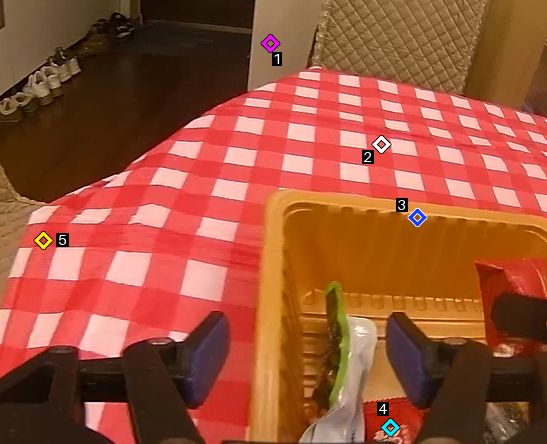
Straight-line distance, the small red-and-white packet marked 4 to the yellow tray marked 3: 5.3 inches.
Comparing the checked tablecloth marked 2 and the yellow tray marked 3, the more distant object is the checked tablecloth.
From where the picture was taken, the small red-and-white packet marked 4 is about 8.5 inches away.
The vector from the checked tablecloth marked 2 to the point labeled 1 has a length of 41.3 inches.
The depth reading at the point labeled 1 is 54.3 inches.
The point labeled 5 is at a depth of 13.0 inches.
